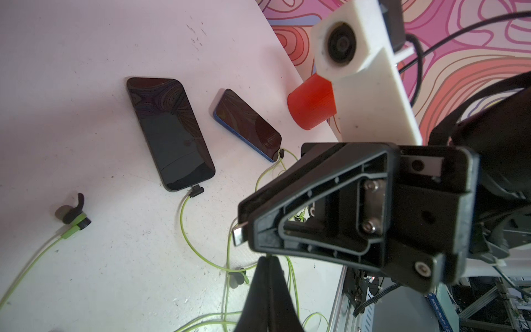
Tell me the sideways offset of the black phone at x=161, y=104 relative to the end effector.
The arm's lateral step to align the jaws with the black phone at x=161, y=104 is 14.2 cm left.
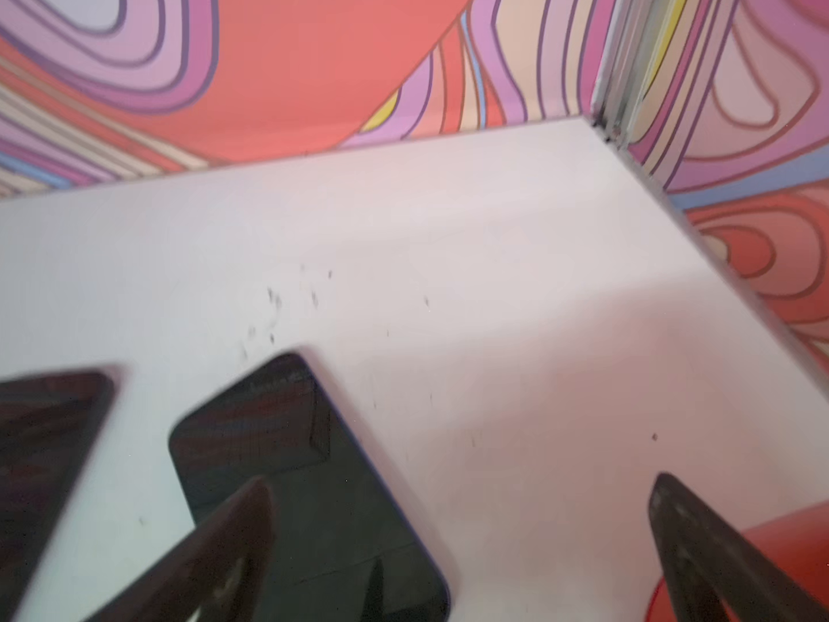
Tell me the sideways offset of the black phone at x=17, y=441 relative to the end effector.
The arm's lateral step to align the jaws with the black phone at x=17, y=441 is 22.1 cm left.
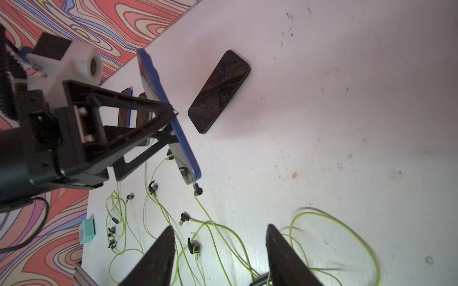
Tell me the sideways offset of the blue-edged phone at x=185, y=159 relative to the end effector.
The arm's lateral step to align the jaws with the blue-edged phone at x=185, y=159 is 4.0 cm left.
